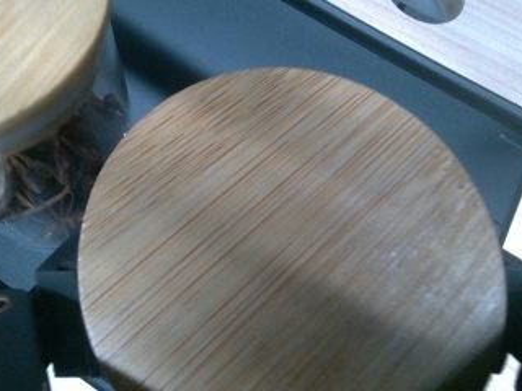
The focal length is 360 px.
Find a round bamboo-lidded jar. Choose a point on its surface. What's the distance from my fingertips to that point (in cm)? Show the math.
Where the fingertips would meet: at (257, 222), depth ~ 11.2 cm
Round bamboo-lidded jar: at (292, 237), depth ~ 5.2 cm
Forward = object depth - fingertip depth = 5.2 - 11.2 = -6.0 cm
Right of the fingertips ~ 0.0 cm
Down from the fingertips ~ -0.2 cm
Total distance = sqrt(forward**2 + right**2 + down**2) = sqrt((-6.0)**2 + 0.0**2 + (-0.2)**2) = 6.0 cm
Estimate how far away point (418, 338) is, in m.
0.048
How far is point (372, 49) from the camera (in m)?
0.180
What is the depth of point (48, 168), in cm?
8.7
